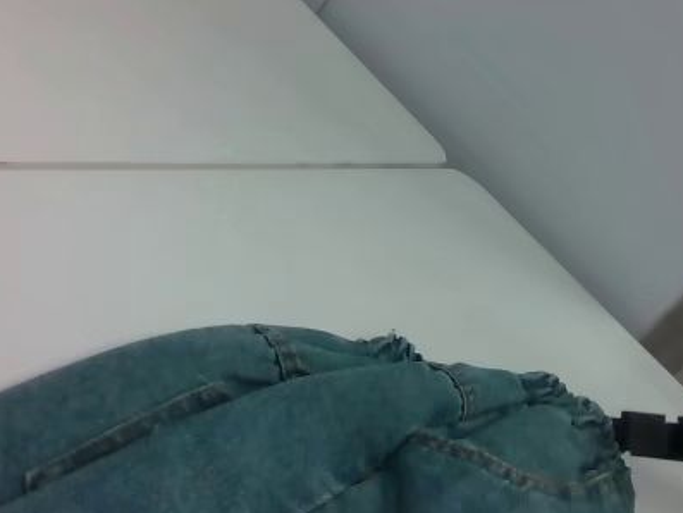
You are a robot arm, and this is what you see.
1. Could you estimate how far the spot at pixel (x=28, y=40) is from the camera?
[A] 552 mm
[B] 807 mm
[A]
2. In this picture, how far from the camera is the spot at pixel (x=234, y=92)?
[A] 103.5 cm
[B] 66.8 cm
[B]
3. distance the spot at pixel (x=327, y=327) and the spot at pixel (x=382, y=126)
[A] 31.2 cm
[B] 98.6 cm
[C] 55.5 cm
[A]
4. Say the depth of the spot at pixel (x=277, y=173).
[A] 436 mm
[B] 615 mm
[B]
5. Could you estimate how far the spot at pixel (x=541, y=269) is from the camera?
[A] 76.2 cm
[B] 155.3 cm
[A]
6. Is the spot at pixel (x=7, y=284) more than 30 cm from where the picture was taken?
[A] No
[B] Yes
[B]
